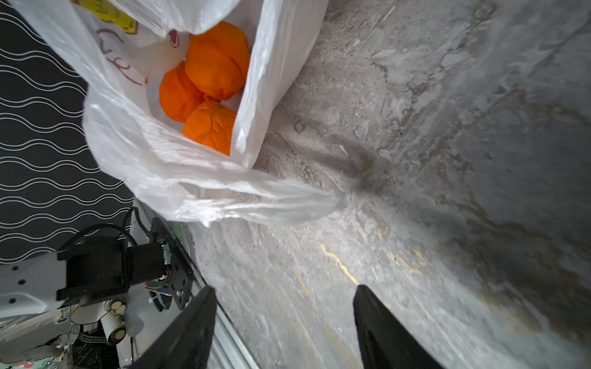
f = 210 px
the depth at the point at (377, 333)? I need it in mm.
72 mm

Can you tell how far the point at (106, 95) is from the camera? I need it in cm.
12.9 cm

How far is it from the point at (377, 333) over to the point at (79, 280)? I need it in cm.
39.7 cm

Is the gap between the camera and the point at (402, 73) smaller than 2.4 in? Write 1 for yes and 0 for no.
0

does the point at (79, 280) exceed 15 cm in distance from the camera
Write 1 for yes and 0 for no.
1

